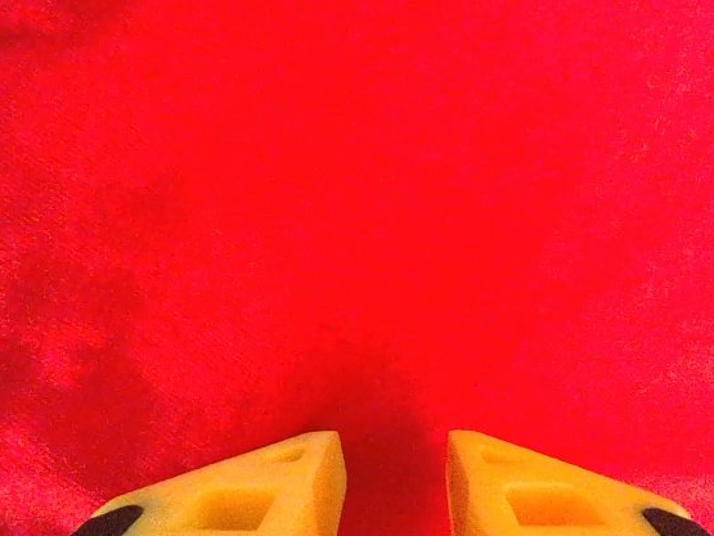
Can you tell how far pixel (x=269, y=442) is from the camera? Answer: 0.090 metres.
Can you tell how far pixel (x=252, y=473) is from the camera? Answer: 0.074 metres.
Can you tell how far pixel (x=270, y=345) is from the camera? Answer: 0.088 metres.
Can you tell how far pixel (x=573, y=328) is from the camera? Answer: 0.097 metres.
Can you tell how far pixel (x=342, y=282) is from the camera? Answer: 0.090 metres.
